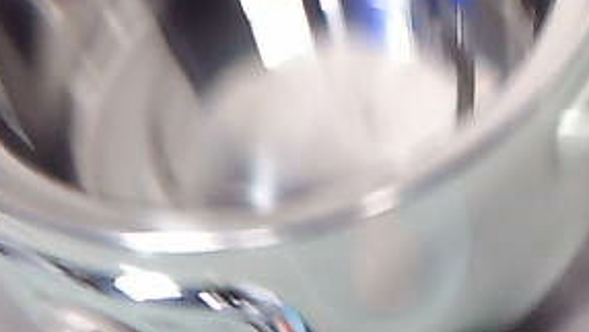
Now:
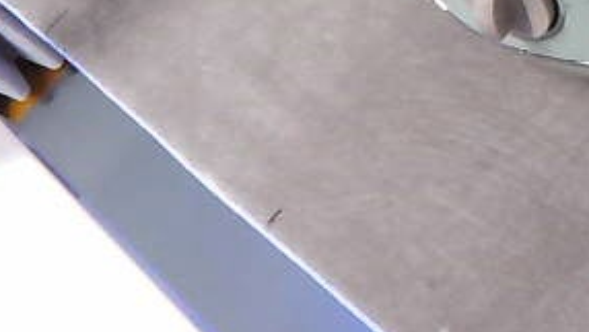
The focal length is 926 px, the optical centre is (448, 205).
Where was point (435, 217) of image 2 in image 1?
out of view
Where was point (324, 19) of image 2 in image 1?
out of view
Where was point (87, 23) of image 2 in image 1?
out of view
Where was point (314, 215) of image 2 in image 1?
out of view
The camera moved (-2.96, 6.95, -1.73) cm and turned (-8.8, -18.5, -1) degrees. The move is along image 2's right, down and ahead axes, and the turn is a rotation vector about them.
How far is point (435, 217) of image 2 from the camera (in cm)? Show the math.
Same point in image 1: out of view, so can't triangulate
Estimated depth ≈ 40.2 cm
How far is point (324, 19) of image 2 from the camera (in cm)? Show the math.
Same point in image 1: out of view, so can't triangulate
Estimated depth ≈ 47.6 cm
